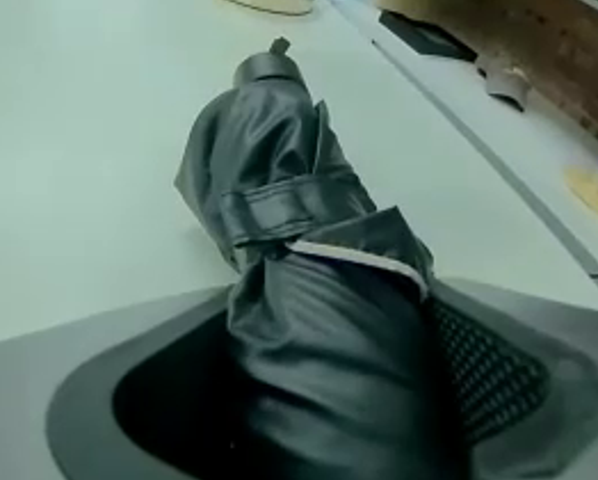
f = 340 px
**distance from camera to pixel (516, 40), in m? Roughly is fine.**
1.05 m

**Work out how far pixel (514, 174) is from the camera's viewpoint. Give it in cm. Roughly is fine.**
64 cm

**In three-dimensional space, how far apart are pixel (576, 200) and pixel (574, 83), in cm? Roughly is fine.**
72 cm

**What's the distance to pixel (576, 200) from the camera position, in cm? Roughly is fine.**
58 cm

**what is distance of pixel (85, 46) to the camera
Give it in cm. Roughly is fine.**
19 cm

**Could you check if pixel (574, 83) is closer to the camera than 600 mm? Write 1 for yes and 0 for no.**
0

